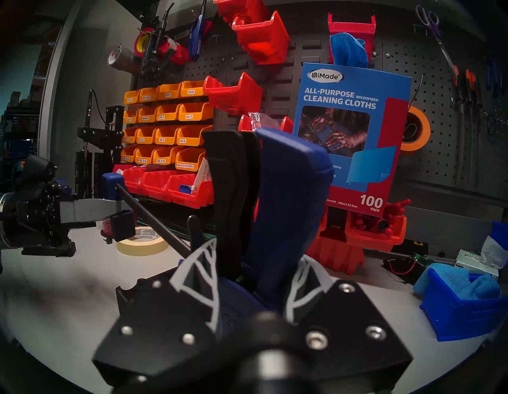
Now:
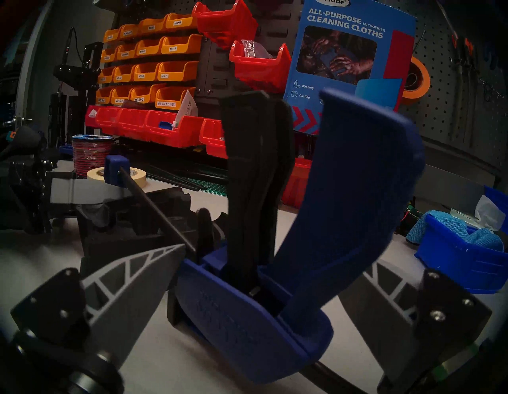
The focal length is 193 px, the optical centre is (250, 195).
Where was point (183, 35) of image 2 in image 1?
[198, 101]
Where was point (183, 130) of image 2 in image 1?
[201, 194]
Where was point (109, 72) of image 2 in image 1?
[132, 133]
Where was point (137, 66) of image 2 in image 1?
[158, 130]
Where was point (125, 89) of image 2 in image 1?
[148, 150]
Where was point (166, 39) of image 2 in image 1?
[182, 107]
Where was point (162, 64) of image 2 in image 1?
[180, 130]
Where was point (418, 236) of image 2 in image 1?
[423, 288]
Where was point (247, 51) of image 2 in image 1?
[254, 123]
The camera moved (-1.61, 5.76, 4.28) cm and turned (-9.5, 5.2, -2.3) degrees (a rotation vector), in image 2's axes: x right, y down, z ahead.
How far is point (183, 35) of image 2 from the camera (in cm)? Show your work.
Match in image 1: (198, 101)
Lens distortion: too large to triangulate
Estimated depth ~ 49.2 cm
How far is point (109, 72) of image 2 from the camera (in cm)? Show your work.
Match in image 1: (132, 133)
Lens distortion: too large to triangulate
Estimated depth ~ 56.7 cm
